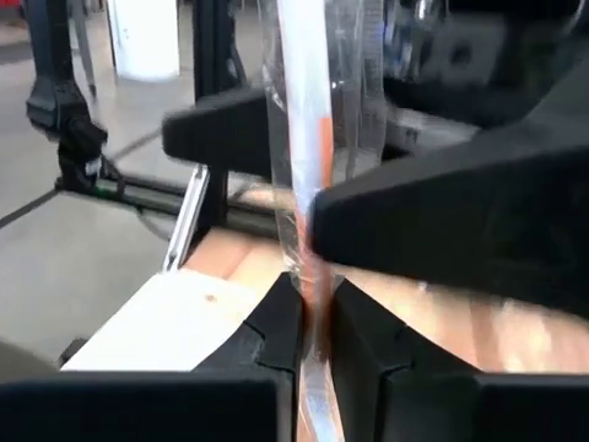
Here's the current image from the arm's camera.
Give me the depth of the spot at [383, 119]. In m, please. 0.143
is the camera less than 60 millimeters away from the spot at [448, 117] No
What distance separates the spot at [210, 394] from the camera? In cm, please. 3.4
